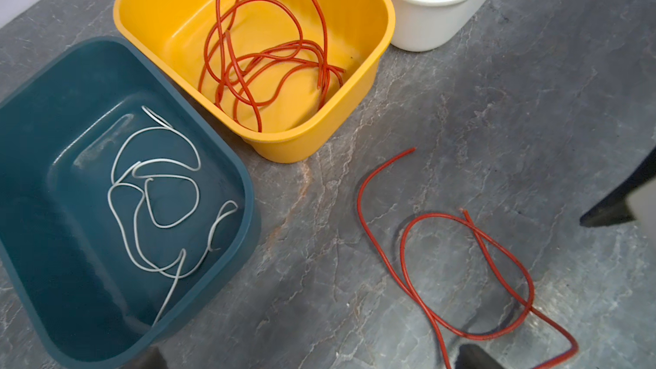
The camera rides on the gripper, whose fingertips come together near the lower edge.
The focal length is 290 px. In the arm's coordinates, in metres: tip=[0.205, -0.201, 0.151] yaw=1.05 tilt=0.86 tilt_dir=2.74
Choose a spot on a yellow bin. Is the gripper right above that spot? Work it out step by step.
Yellow bin: pixel (164, 9)
Spot straight below the gripper: (325, 342)
Offset right in the picture ≈ -0.160 m
Offset up in the picture ≈ 0.303 m
Picture right, in the arm's axes = (cos(yaw), sin(yaw)) = (cos(1.05), sin(1.05)) = (0.498, 0.867)
Picture up, in the arm's axes = (-sin(yaw), cos(yaw)) = (-0.867, 0.498)
Move = offset right * picture right + offset up * picture up = -0.160 * (0.498, 0.867) + 0.303 * (-0.867, 0.498) = (-0.342, 0.012) m
Goal = tip + move = (0.205, -0.201) + (-0.342, 0.012) = (-0.137, -0.189) m
Distance to move = sqrt((-0.342)^2 + 0.012^2) = 0.342 m
Lined up (within 0.02 m)? 0.342 >= 0.02, so no
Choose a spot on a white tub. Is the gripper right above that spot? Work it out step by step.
White tub: pixel (431, 18)
Spot straight below the gripper: (325, 342)
Offset right in the picture ≈ 0.098 m
Offset up in the picture ≈ 0.233 m
Picture right, in the arm's axes = (cos(yaw), sin(yaw)) = (cos(1.05), sin(1.05)) = (0.498, 0.867)
Picture up, in the arm's axes = (-sin(yaw), cos(yaw)) = (-0.867, 0.498)
Move = offset right * picture right + offset up * picture up = 0.098 * (0.498, 0.867) + 0.233 * (-0.867, 0.498) = (-0.153, 0.201) m
Goal = tip + move = (0.205, -0.201) + (-0.153, 0.201) = (0.052, 0.000) m
Distance to move = sqrt((-0.153)^2 + 0.201^2) = 0.253 m
Lined up (within 0.02 m)? 0.253 >= 0.02, so no
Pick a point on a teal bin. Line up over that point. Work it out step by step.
Teal bin: pixel (47, 142)
Spot straight below the gripper: (325, 342)
Offset right in the picture ≈ -0.264 m
Offset up in the picture ≈ 0.168 m
Picture right, in the arm's axes = (cos(yaw), sin(yaw)) = (cos(1.05), sin(1.05)) = (0.498, 0.867)
Picture up, in the arm's axes = (-sin(yaw), cos(yaw)) = (-0.867, 0.498)
Move = offset right * picture right + offset up * picture up = -0.264 * (0.498, 0.867) + 0.168 * (-0.867, 0.498) = (-0.277, -0.145) m
Goal = tip + move = (0.205, -0.201) + (-0.277, -0.145) = (-0.072, -0.346) m
Distance to move = sqrt((-0.277)^2 + (-0.145)^2) = 0.313 m
Lined up before moving (within 0.02 m)? 0.313 >= 0.02, so no
